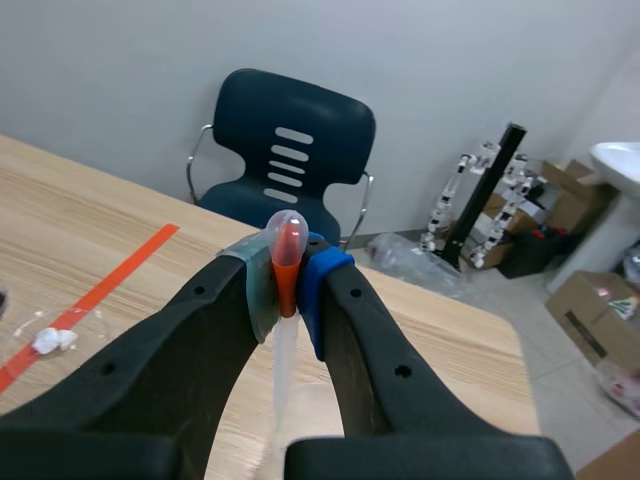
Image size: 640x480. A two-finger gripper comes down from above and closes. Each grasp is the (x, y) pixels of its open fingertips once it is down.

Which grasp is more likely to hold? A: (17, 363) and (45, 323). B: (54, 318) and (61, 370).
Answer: B

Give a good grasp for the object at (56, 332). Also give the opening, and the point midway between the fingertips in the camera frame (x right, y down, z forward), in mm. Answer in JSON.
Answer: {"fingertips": [[42, 365], [66, 326]], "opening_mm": 47, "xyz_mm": [-267, 106, 380]}

